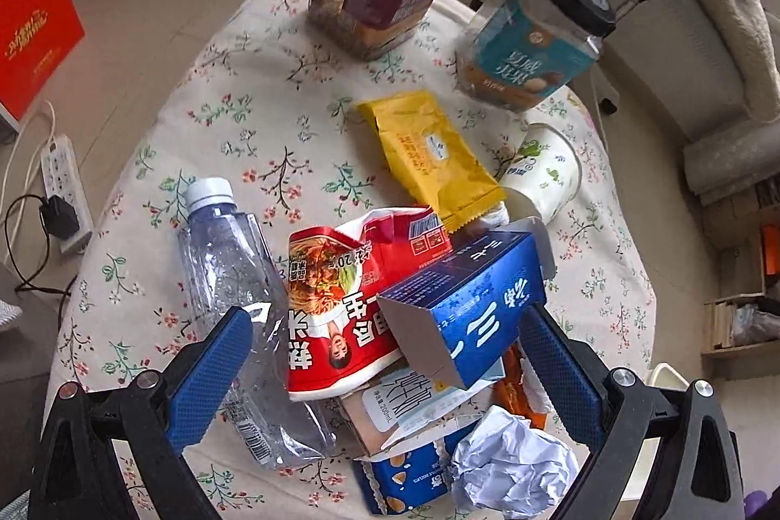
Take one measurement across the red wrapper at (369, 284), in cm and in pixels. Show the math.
Actual span ≈ 9.3 cm
Edges: (369, 212), (369, 378)
Span in the image = 378 − 212 = 166 px
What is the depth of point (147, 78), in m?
0.468
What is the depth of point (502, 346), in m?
0.180
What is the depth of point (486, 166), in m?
0.297
